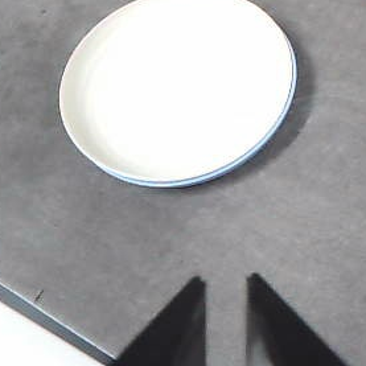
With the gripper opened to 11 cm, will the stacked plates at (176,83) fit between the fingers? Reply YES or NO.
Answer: NO.
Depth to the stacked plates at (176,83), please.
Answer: It's 53.4 cm away.
